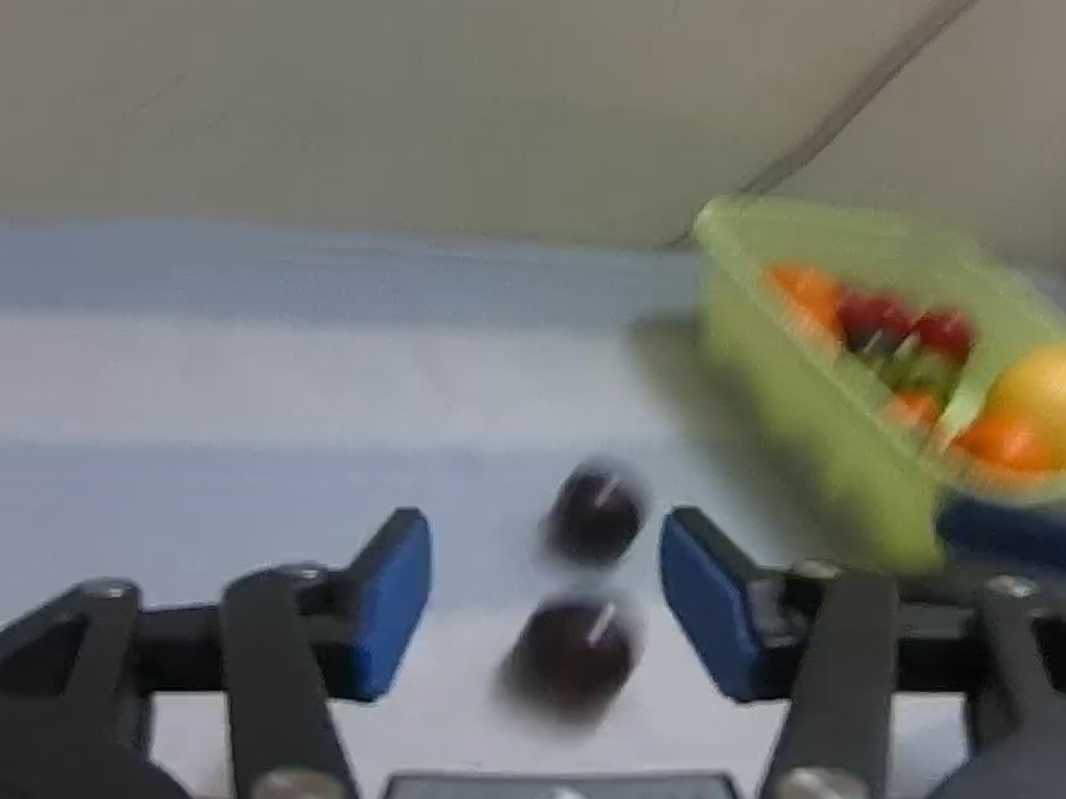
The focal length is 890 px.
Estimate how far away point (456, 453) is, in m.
0.25
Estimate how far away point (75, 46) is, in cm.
25.4
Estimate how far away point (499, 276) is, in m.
0.35
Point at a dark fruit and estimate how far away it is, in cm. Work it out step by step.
Location: (595, 523)
Endpoints: (576, 557), (618, 473)
Span in the image = √((618 − 576)² + (557 − 473)²) = 94 px
True span ≈ 2.5 cm
Depth = focal length × true span / span in the image = 890 × 2.5 / 94 = 23.7 cm
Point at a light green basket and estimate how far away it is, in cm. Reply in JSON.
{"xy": [879, 475], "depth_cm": 24.4}
